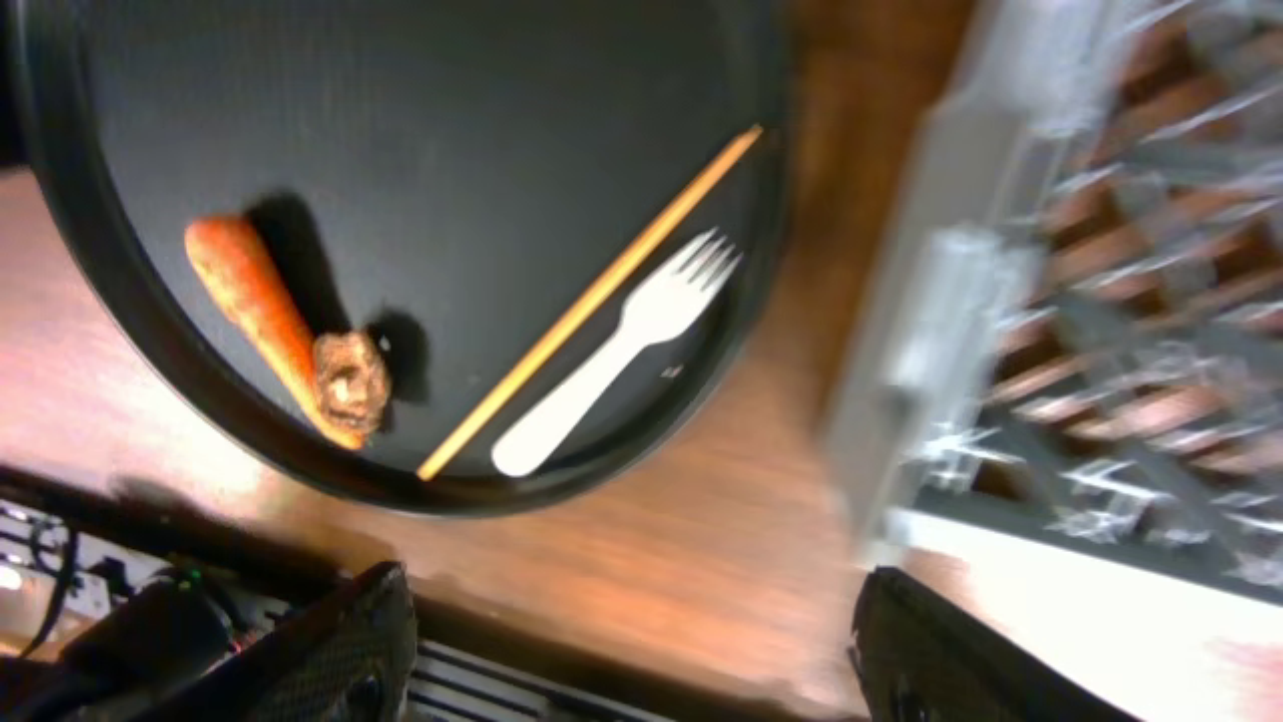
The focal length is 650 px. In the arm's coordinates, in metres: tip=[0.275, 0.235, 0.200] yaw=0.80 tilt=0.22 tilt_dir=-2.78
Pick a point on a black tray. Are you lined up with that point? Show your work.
Black tray: at (448, 143)
Going straight down, the gripper lands at: (730, 294)
Gap right in the picture ≈ -0.127 m
Gap up in the picture ≈ 0.061 m
Picture right, in the arm's axes = (cos(yaw), sin(yaw)) = (cos(0.80), sin(0.80)) = (0.697, 0.717)
Picture up, in the arm's axes = (-sin(yaw), cos(yaw)) = (-0.717, 0.697)
Move = gap right · picture right + gap up · picture up = -0.127 · (0.697, 0.717) + 0.061 · (-0.717, 0.697) = (-0.132, -0.049) m
New position = tip + move = (0.275, 0.235) + (-0.132, -0.049) = (0.143, 0.186) m
Length of the move = √((-0.132)² + (-0.049)²) = 0.141 m
Lined up (within 0.02 m)? 0.141 ≥ 0.02, so no
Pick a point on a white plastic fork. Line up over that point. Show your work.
White plastic fork: at (674, 293)
Going straight down, the gripper lands at: (730, 294)
Gap right in the picture ≈ -0.024 m
Gap up in the picture ≈ -0.001 m
Picture right, in the arm's axes = (cos(yaw), sin(yaw)) = (cos(0.80), sin(0.80)) = (0.697, 0.717)
Picture up, in the arm's axes = (-sin(yaw), cos(yaw)) = (-0.717, 0.697)
Move = gap right · picture right + gap up · picture up = -0.024 · (0.697, 0.717) + (-0.001) · (-0.717, 0.697) = (-0.016, -0.018) m
New position = tip + move = (0.275, 0.235) + (-0.016, -0.018) = (0.259, 0.217) m
Length of the move = √((-0.016)² + (-0.018)²) = 0.024 m
Lined up already (within 0.02 m)? 0.024 ≥ 0.02, so no
